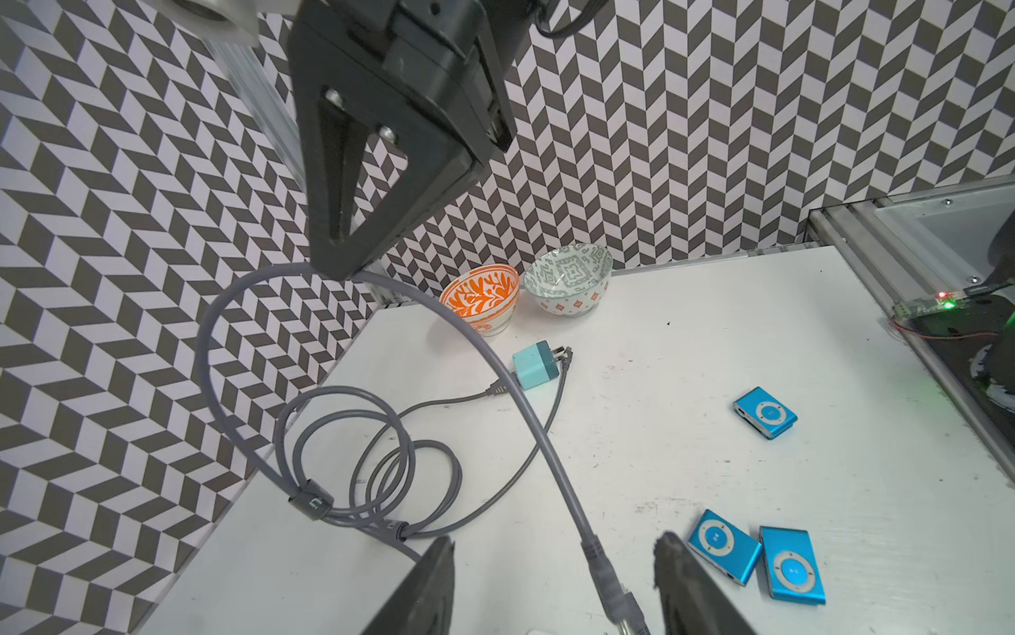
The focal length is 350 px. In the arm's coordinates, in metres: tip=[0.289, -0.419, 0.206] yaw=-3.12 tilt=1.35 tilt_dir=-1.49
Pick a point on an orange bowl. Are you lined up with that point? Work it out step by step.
Orange bowl: at (481, 296)
Spot straight below the gripper: below the picture
Gap right in the picture: about -0.132 m
Gap up in the picture: about 0.397 m
Picture right, in the arm's axes = (cos(yaw), sin(yaw)) = (cos(-3.12), sin(-3.12)) = (-1.000, -0.022)
Picture up, in the arm's axes = (-sin(yaw), cos(yaw)) = (0.022, -1.000)
Move = gap right * picture right + gap up * picture up = -0.132 * (-1.000, -0.022) + 0.397 * (0.022, -1.000) = (0.141, -0.394) m
Target = tip + move = (0.289, -0.419) + (0.141, -0.394) = (0.430, -0.813) m
Distance to move = sqrt(0.141^2 + (-0.394)^2) = 0.418 m
Lined up (within 0.02 m)? 0.418 >= 0.02, so no
